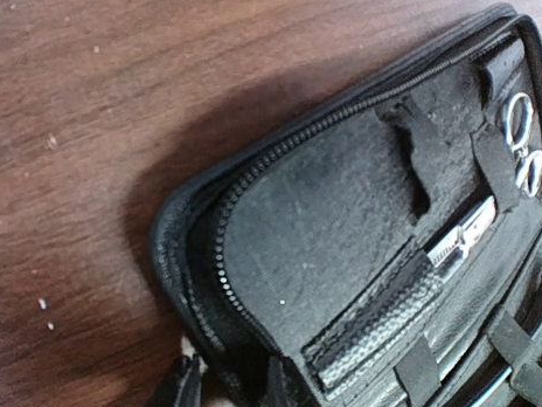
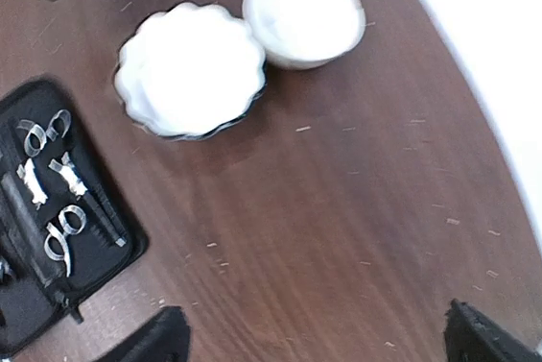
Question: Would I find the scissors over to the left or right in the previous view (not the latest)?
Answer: right

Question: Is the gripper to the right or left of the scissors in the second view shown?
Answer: right

